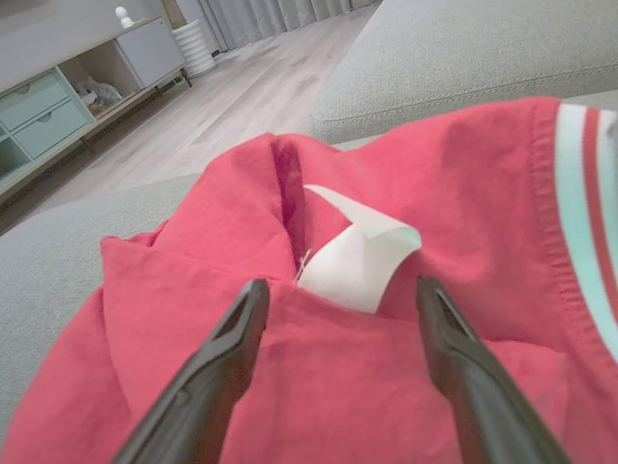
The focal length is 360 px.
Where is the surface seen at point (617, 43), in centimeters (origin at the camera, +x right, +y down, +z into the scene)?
(31.7, -19.6, 35.5)

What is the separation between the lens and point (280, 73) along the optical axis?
226.9 centimetres

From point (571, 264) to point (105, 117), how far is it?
2.536 meters

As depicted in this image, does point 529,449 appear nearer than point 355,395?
Yes

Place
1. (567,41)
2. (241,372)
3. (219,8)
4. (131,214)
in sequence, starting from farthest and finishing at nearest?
1. (219,8)
2. (567,41)
3. (131,214)
4. (241,372)

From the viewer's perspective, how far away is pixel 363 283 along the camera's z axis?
0.107m

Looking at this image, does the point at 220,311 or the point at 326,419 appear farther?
the point at 220,311

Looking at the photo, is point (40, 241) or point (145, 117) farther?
point (145, 117)

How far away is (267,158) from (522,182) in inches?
4.45

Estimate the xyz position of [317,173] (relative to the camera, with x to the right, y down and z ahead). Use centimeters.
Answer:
(0.4, -2.6, 16.6)

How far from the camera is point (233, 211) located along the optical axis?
161mm

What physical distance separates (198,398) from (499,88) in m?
0.445

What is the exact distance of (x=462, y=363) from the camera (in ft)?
0.233

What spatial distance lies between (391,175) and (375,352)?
0.233 feet

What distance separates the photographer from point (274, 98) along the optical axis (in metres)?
1.889

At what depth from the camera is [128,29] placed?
7.903 feet

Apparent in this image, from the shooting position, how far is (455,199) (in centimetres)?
11.8

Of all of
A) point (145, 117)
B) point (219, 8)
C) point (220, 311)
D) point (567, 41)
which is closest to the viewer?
point (220, 311)

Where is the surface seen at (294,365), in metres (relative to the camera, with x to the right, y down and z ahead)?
(-0.004, 0.038, 0.101)

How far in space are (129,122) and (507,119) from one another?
9.680ft

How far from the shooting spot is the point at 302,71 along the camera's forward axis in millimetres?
2121

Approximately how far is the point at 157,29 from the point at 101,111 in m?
0.714

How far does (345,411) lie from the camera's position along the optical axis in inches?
3.56
